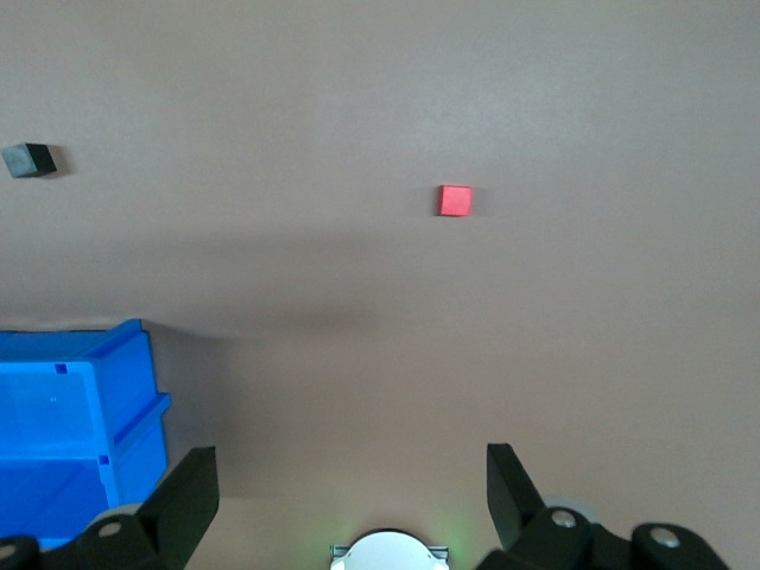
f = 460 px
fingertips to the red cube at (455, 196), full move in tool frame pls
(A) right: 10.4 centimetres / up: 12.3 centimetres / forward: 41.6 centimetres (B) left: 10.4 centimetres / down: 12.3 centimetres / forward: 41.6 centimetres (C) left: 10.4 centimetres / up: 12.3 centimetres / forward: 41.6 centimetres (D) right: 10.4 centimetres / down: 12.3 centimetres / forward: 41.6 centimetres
A
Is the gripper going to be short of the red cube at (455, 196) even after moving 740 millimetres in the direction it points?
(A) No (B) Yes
A
